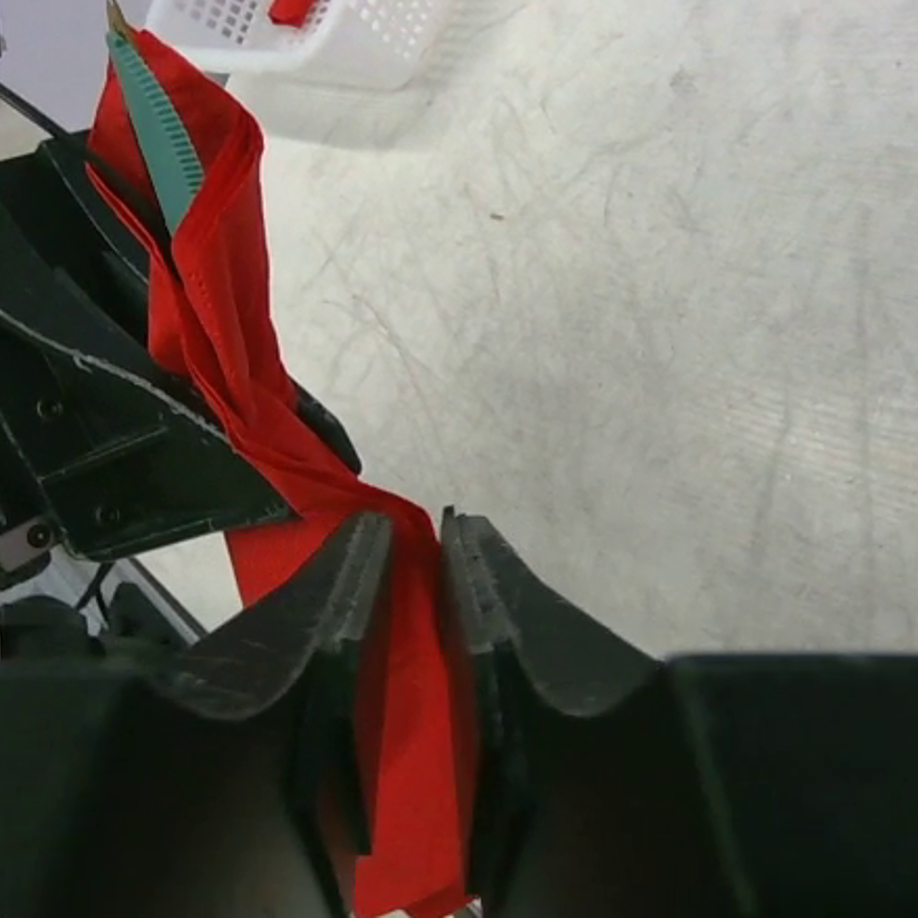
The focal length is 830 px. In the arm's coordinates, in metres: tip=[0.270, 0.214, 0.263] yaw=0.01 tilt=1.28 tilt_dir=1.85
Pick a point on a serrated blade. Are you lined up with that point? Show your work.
Serrated blade: pixel (162, 124)
Where the gripper would land, going straight down: (836, 603)
Error right in the image ≈ -0.013 m
Error up in the image ≈ 0.064 m
Image right, in the arm's axes = (cos(yaw), sin(yaw)) = (cos(0.01), sin(0.01)) = (1.000, 0.010)
Image up, in the arm's axes = (-sin(yaw), cos(yaw)) = (-0.010, 1.000)
Move = error right · image right + error up · image up = -0.013 · (1.000, 0.010) + 0.064 · (-0.010, 1.000) = (-0.014, 0.064) m
New position = tip + move = (0.270, 0.214) + (-0.014, 0.064) = (0.256, 0.278) m
Distance to move = √((-0.014)² + 0.064²) = 0.066 m
Lined up (within 0.02 m)? 0.066 ≥ 0.02, so no
